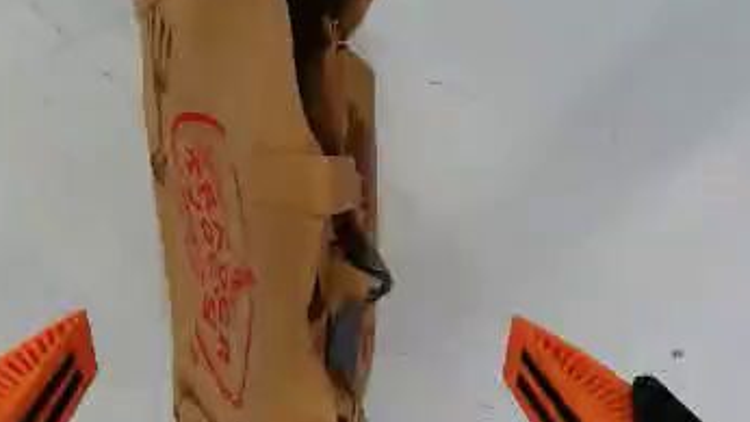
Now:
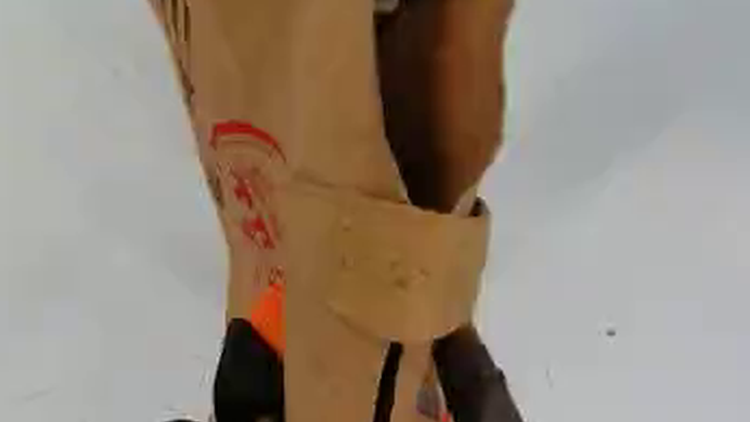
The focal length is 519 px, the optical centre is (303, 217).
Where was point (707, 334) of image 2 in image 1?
out of view
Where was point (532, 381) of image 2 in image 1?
hidden
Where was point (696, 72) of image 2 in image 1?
out of view
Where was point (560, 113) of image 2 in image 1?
[631, 84]
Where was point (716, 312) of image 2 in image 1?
out of view
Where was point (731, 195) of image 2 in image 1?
out of view
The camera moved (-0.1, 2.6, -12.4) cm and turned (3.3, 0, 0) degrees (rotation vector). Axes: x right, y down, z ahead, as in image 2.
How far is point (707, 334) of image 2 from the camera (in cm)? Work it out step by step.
In image 1: out of view, so can't triangulate
Depth by eye ≈ 62.8 cm
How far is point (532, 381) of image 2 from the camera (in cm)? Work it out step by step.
In image 1: hidden, so can't triangulate
Depth by eye ≈ 63.8 cm
